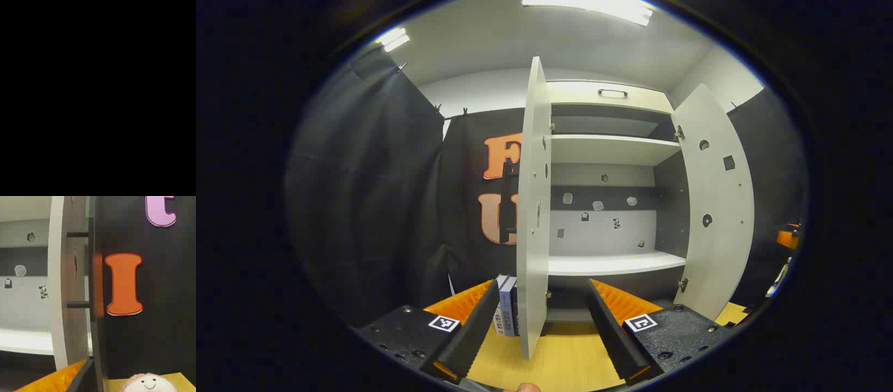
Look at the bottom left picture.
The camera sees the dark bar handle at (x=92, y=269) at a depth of two hundred sixty-one millimetres.
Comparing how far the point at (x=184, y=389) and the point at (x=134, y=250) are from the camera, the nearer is the point at (x=184, y=389).
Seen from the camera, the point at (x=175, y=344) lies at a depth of nine hundred forty-two millimetres.
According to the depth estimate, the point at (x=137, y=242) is nine hundred thirty-eight millimetres from the camera.
